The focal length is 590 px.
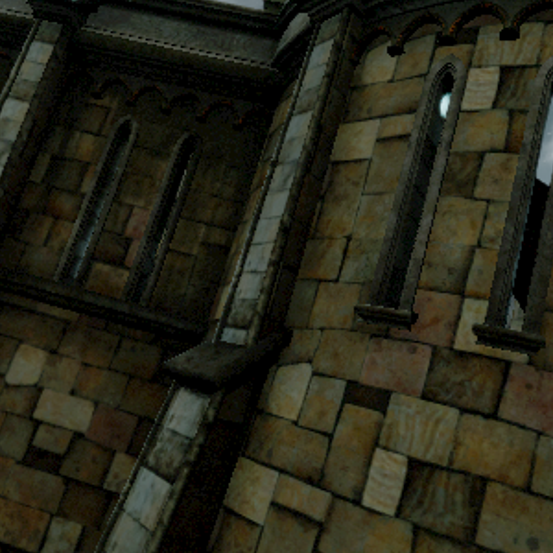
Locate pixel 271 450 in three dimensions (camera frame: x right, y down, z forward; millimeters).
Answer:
(-33, 1533, 5234)

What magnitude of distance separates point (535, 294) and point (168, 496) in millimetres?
3404

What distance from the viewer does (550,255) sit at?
14.8 ft

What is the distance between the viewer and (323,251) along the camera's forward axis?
18.9 feet

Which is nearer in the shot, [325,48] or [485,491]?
[485,491]

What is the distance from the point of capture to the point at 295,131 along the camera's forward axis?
6.27 m

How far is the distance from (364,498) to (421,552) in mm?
553

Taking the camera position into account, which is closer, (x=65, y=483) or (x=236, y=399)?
(x=236, y=399)

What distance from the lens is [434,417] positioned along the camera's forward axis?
4.52 meters

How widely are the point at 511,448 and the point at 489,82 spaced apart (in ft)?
10.4

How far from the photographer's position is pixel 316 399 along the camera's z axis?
5149 millimetres

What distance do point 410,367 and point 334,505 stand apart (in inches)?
48.7

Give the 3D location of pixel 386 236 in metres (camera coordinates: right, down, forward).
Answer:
(0.99, -0.36, 5.24)

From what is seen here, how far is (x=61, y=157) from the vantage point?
27.5ft

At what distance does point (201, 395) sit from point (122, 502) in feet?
4.08

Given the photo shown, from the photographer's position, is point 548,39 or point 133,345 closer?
point 548,39

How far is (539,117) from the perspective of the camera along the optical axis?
4907mm

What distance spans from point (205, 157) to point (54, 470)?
14.4 feet

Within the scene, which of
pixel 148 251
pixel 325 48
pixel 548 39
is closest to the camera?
pixel 548 39

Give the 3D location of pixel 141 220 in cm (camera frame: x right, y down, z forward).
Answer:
(-182, -76, 803)

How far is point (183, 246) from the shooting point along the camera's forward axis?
25.8 ft

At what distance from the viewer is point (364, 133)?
5939 mm

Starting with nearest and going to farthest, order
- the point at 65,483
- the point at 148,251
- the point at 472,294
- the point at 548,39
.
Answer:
the point at 472,294, the point at 548,39, the point at 65,483, the point at 148,251
